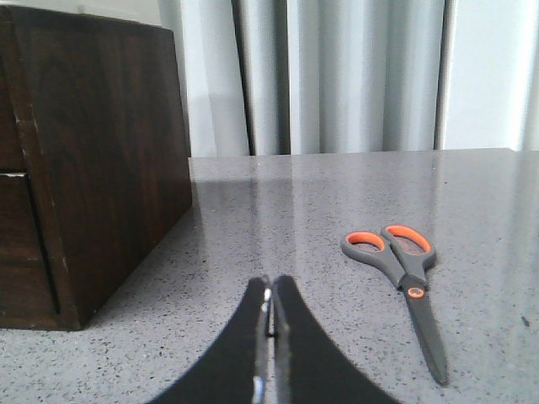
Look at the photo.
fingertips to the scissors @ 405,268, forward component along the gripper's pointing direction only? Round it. 19 centimeters
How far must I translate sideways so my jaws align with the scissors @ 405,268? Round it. Right 11 centimeters
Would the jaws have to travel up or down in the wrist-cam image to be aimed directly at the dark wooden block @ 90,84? Up
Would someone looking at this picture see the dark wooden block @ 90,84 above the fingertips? Yes
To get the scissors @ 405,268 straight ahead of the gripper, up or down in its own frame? Down
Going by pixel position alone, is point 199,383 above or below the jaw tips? Below
